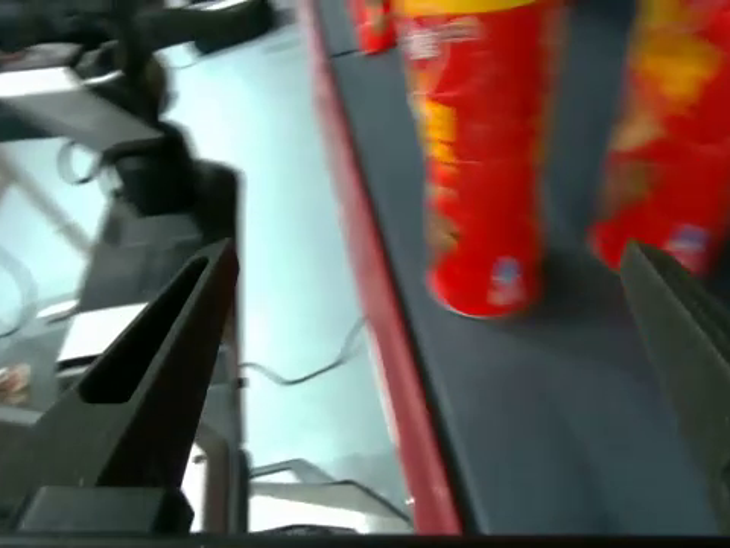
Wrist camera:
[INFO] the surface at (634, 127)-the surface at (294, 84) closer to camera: the surface at (634, 127)
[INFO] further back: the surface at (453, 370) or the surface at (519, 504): the surface at (453, 370)
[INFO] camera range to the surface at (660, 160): 9.0 inches
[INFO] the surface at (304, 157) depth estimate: 79.0 inches
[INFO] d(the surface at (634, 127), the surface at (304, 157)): 72.9 inches
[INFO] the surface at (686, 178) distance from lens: 8.8 inches
